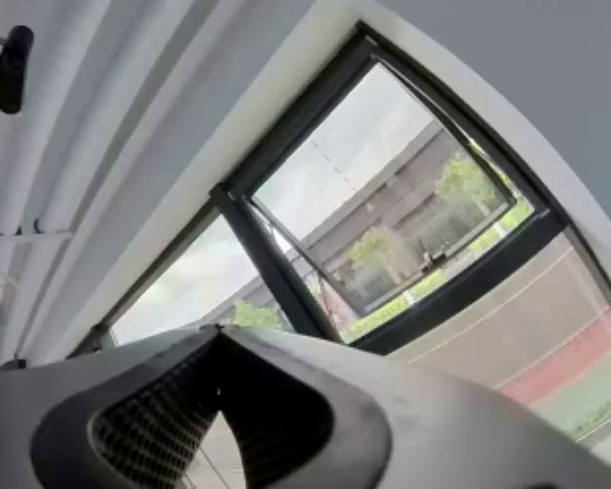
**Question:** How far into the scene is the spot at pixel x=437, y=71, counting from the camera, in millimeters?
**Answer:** 803 millimeters, roughly.

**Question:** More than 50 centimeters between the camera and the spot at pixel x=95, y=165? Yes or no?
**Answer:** Yes.

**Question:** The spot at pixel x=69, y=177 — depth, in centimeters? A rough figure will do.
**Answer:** Around 86 centimeters.

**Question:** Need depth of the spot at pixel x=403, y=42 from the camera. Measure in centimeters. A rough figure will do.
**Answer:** Roughly 78 centimeters from the viewpoint.

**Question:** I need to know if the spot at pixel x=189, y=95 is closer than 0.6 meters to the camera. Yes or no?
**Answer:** No.

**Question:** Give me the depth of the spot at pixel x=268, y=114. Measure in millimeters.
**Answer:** Looks like 1034 millimeters.

